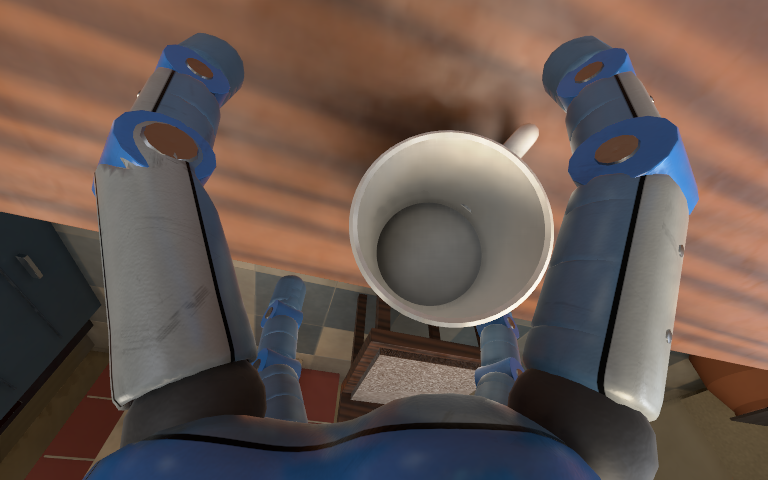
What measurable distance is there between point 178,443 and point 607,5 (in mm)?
211

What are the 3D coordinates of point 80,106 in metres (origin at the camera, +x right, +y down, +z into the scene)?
(-0.179, -0.079, 0.171)

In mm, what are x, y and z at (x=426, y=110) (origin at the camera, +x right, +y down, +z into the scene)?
(25, -76, 168)

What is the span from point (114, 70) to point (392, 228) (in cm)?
18.1

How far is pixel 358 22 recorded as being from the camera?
0.463 ft

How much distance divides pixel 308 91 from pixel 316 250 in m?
0.127

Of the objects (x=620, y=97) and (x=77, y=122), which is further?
(x=77, y=122)

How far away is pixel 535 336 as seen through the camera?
0.161 feet

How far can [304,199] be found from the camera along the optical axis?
8.37 inches

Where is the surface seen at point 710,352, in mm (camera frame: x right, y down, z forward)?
(402, 139, 356)

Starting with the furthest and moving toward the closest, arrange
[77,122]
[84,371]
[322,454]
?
[84,371] → [77,122] → [322,454]

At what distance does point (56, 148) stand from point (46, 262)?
5.731 feet

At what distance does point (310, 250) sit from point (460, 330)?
1.784m

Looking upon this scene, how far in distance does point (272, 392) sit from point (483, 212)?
14.4 centimetres

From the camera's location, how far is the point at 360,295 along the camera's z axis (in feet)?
5.225

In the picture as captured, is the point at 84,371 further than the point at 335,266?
Yes

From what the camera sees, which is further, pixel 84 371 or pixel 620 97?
pixel 84 371

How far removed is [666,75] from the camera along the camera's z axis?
0.505 feet

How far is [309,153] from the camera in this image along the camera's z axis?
188 mm

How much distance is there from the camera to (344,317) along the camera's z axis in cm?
177.0

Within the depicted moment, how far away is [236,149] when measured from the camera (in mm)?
187

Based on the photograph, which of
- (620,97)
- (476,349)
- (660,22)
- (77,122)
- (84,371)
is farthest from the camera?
(84,371)

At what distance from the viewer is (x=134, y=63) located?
0.508 ft
